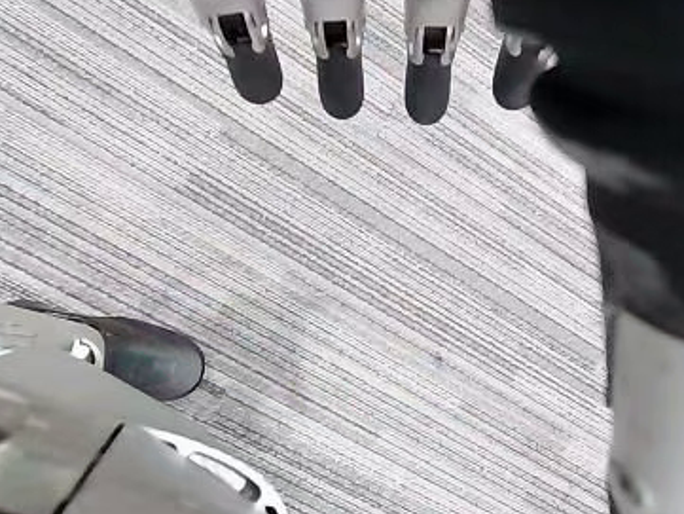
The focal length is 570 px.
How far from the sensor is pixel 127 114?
0.58 m

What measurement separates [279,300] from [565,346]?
33.1 centimetres

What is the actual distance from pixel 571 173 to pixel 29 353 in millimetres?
615

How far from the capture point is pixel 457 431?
0.61m

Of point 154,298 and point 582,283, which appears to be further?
point 582,283

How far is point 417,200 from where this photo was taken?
2.045ft

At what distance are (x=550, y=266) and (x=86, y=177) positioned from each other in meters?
0.49

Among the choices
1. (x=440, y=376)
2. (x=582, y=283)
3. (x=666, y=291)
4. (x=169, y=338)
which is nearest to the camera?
(x=666, y=291)

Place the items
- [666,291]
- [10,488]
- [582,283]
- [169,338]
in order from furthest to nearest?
[582,283] → [169,338] → [10,488] → [666,291]

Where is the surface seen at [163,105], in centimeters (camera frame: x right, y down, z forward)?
(-17.3, -15.0, 58.7)

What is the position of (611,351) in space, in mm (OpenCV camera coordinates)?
(37, 13, 76)

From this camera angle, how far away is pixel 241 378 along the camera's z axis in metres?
0.57

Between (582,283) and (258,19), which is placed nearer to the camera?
(258,19)

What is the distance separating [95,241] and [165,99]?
0.503ft

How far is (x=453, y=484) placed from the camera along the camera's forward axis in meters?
0.60

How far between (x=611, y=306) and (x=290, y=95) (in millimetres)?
573

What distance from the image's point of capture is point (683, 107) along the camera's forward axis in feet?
0.17

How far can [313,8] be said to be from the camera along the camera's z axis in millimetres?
152

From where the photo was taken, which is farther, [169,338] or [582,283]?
[582,283]

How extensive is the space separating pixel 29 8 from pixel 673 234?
2.145ft

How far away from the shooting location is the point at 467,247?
62.9cm

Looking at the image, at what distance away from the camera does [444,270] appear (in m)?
0.62

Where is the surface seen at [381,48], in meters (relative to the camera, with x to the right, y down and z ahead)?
(0.046, -0.233, 0.635)
